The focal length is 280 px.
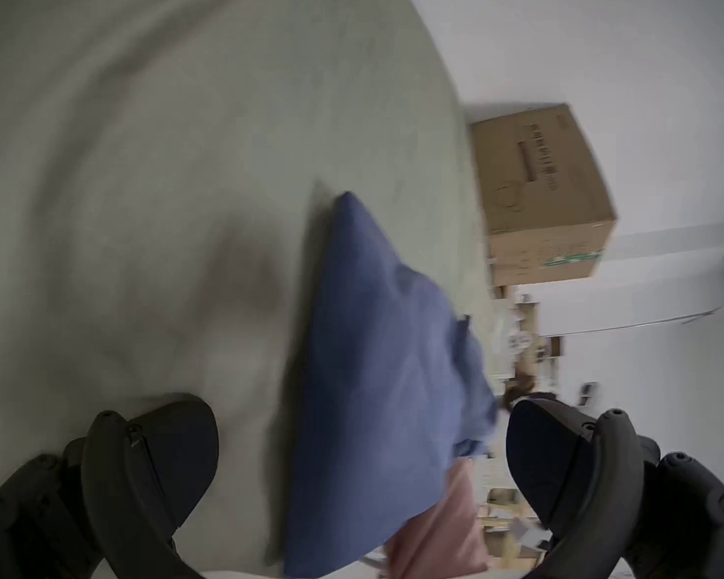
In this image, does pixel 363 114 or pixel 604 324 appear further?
pixel 604 324

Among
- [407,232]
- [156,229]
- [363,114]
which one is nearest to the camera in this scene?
[156,229]

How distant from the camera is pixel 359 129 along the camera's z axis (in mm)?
156

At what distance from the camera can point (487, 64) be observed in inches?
30.14

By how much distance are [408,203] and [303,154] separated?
0.125 metres

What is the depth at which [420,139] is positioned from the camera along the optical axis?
0.892 ft

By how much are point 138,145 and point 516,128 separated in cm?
131.2

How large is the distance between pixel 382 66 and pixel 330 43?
0.294ft

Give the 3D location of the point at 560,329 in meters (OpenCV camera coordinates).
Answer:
(1.502, 0.319, 1.790)

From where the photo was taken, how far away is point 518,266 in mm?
1060

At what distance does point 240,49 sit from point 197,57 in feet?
0.078

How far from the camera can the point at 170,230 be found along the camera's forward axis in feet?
0.209

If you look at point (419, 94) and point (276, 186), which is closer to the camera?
point (276, 186)

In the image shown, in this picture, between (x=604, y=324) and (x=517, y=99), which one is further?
(x=604, y=324)

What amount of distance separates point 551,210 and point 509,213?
0.503 ft

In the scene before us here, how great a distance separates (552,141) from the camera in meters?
0.849

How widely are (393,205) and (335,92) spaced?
88 millimetres

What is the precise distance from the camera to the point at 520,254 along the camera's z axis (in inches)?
38.16

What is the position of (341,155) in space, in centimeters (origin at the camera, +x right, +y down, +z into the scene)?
(-1.1, -7.0, 13.7)

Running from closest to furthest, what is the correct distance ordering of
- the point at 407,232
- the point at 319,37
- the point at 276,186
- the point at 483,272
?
the point at 276,186 < the point at 319,37 < the point at 407,232 < the point at 483,272

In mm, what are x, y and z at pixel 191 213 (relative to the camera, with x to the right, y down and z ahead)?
(-49, -21, 69)

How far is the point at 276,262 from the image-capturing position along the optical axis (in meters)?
0.099

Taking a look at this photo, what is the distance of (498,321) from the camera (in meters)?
0.902
